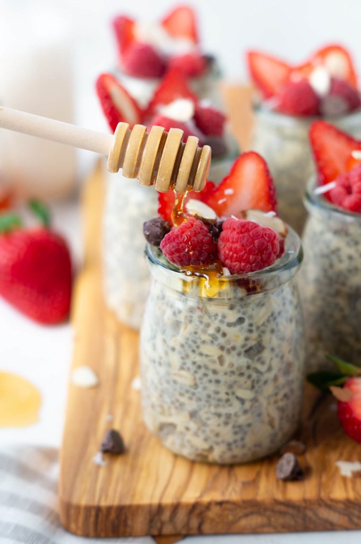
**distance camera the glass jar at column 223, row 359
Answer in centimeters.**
41 centimetres

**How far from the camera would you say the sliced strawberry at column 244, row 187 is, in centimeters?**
43 centimetres

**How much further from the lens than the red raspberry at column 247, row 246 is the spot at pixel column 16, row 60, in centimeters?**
23 centimetres

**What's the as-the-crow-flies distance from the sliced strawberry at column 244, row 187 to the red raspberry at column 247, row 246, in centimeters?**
4 centimetres

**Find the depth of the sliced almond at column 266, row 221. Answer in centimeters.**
42 centimetres

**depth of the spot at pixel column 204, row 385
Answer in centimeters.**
42 centimetres

